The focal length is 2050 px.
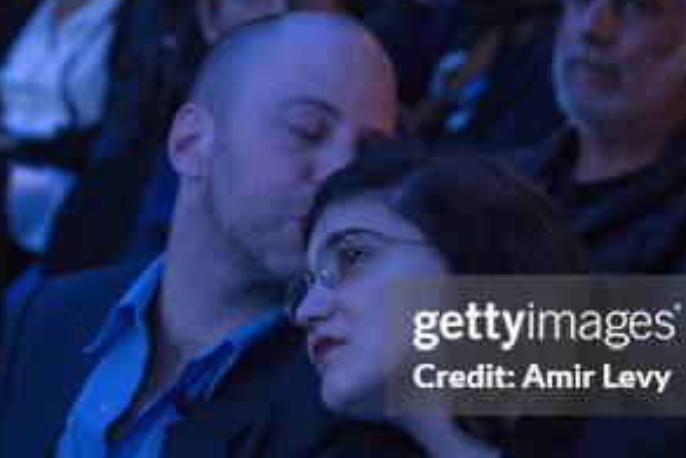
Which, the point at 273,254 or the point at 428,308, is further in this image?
the point at 273,254

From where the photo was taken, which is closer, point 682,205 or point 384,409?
point 384,409

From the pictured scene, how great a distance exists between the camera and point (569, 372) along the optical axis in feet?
6.49

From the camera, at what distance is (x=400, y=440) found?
2.15 m

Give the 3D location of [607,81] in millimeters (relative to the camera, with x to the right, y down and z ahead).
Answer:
(422, -237, 3296)

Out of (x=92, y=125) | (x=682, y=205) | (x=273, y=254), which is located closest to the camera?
(x=273, y=254)

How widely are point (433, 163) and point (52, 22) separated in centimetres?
342

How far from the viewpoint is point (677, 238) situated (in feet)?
10.2

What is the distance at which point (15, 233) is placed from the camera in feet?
14.9

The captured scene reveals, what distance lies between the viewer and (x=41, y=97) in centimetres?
526

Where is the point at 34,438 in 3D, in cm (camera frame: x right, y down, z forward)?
(-38, 26, 252)

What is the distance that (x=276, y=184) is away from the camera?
2485 millimetres

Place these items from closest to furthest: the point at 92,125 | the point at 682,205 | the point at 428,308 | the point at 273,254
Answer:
the point at 428,308 → the point at 273,254 → the point at 682,205 → the point at 92,125

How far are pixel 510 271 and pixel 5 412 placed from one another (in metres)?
0.87

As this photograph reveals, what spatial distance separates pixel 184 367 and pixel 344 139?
34 cm

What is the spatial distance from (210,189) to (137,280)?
17cm

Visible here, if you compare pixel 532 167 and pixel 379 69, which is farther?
pixel 532 167

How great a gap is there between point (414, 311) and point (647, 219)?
1.18 metres

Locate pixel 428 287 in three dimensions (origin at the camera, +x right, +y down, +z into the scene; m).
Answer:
(0.08, 0.06, 2.03)

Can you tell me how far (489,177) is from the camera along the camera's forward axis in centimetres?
205

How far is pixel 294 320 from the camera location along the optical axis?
2.15 m

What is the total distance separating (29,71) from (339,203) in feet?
10.8

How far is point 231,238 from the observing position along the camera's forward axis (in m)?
2.51
